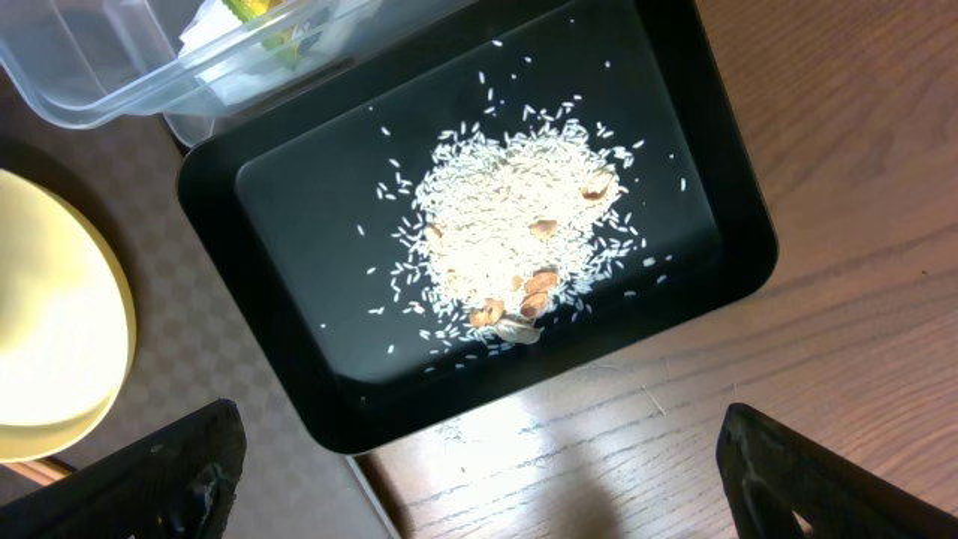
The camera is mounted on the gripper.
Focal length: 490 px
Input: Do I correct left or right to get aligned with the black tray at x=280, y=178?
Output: Left.
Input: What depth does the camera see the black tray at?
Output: 283 millimeters.
